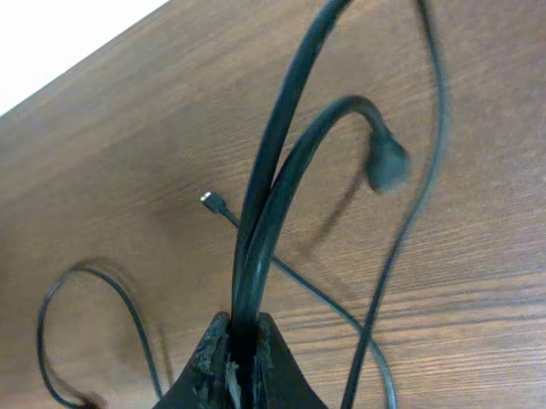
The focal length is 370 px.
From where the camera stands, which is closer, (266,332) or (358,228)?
(266,332)

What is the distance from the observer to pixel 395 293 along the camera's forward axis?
29.3cm

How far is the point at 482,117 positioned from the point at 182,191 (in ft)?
0.914

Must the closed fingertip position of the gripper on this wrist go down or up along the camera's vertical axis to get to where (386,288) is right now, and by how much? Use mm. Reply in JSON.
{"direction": "down", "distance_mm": 31}

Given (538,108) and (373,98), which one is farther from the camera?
(373,98)

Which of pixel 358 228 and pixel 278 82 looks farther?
pixel 278 82

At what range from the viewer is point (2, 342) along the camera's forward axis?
476 mm

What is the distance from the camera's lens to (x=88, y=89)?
47.9 centimetres

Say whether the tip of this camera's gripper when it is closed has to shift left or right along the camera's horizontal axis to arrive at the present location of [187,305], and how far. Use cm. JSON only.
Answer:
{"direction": "left", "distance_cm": 7.9}

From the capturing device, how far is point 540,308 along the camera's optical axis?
0.846 feet

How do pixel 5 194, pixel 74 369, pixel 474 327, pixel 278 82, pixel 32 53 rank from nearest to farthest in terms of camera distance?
pixel 474 327
pixel 278 82
pixel 74 369
pixel 32 53
pixel 5 194

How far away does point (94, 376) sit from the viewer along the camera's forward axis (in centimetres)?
40.2

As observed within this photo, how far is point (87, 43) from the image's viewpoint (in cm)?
46.9

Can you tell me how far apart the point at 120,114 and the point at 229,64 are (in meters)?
0.159

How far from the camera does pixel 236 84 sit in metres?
0.382

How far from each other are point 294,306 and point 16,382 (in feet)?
1.316

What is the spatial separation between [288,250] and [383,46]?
0.197 m

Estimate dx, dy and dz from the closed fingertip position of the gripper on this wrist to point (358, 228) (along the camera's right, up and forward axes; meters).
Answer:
(0.078, 0.014, 0.217)

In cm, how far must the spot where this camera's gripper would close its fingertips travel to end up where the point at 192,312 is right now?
28.8

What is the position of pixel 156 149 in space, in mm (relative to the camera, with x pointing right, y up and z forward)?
(-134, 63, 413)

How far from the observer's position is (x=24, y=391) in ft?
1.457

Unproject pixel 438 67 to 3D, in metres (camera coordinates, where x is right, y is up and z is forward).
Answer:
(0.132, 0.110, 0.306)

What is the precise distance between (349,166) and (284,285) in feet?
0.389

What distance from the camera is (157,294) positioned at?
1.259ft

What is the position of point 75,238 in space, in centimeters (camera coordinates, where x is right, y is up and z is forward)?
(-24.9, -4.2, 44.7)

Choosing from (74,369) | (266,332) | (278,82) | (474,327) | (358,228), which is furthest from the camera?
(74,369)

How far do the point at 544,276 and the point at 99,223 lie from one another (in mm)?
429
